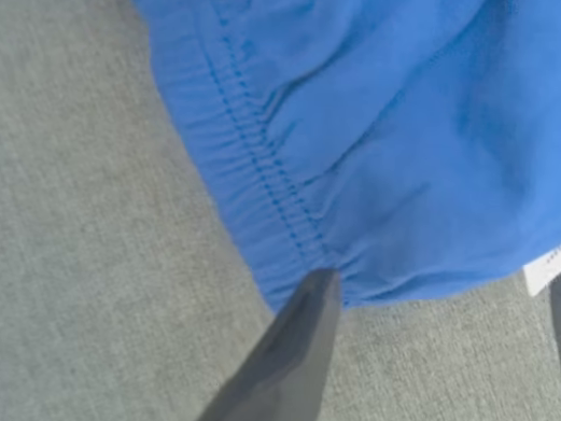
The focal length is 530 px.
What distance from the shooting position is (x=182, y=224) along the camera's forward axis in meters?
0.17

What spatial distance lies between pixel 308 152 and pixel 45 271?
9.2 cm

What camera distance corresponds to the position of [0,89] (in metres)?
0.18

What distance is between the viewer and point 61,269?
0.17m

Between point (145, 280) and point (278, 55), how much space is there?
80 mm

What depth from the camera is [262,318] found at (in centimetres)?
16.5

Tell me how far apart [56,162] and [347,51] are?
98mm

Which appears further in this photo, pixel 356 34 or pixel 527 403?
pixel 527 403

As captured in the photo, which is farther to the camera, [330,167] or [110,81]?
[110,81]

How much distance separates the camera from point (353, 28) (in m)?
0.12

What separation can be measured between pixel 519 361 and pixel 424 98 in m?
0.10

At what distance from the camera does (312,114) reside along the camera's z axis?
122 mm

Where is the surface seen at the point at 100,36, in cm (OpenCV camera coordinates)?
(-5.0, -5.0, 17.4)

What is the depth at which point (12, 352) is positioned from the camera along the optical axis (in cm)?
17.5

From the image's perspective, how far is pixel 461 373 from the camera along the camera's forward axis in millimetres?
158

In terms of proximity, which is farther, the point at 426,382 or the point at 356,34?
the point at 426,382

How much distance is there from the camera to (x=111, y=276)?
17.1 cm

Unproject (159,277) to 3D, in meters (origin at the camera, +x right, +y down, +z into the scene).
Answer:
(-0.034, 0.020, 0.169)

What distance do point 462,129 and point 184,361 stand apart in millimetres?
106

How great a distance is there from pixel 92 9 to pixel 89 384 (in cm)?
10.9

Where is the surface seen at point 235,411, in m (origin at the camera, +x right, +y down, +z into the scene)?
(-0.006, 0.028, 0.078)
